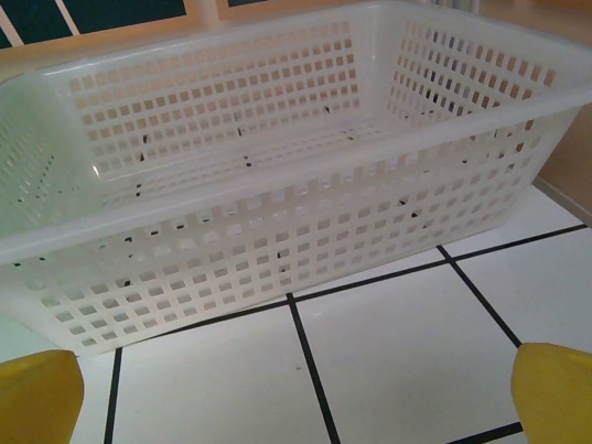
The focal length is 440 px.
Compute the depth of the white basket @ 262,201 in camera coordinates. 7.1 inches
Compute the depth of the spot at 73,54 in camera coordinates. 16.4 inches
Compute the depth of the spot at 561,270 in camera coordinates. 9.9 inches
Compute the depth of the spot at 469,184 in camera coordinates. 8.9 inches
Compute the depth of the spot at 574,366 in camera coordinates. 3.1 inches
Compute the depth of the spot at 286,269 in camera coordinates. 9.0 inches
The spot at 394,34: less than 20 inches from camera? yes
